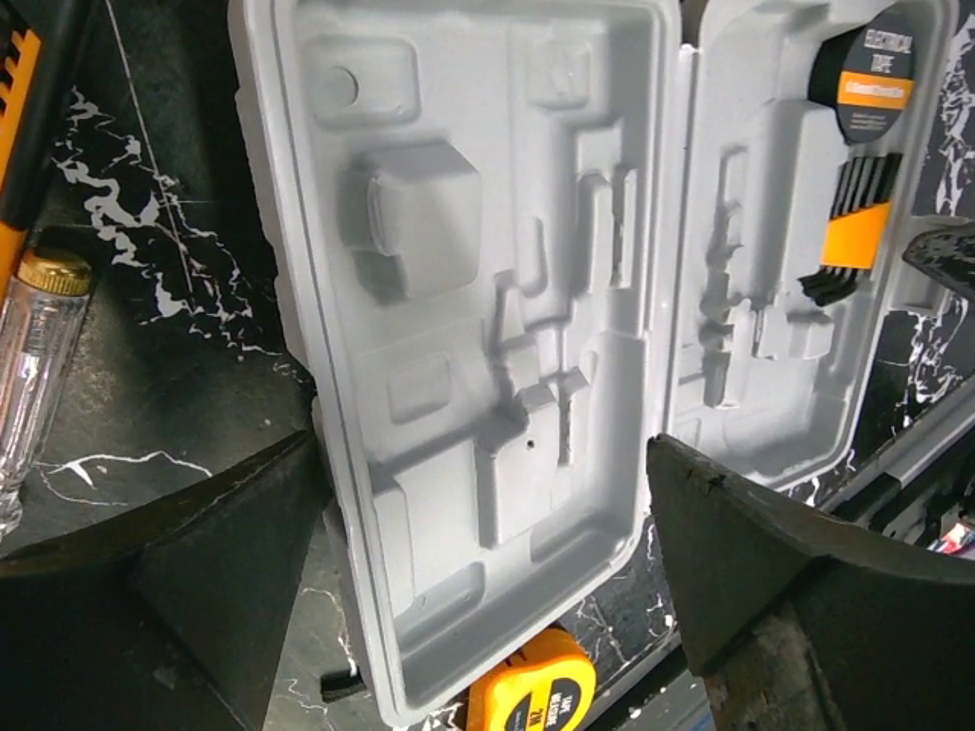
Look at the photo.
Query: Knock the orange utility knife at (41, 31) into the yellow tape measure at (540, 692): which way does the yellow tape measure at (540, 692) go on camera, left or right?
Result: right
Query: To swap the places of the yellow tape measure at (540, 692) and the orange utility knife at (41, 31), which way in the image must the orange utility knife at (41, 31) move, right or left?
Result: right
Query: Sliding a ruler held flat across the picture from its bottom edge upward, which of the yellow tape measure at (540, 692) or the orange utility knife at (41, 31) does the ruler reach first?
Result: the yellow tape measure
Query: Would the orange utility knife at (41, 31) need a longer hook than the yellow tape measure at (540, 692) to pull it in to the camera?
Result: no
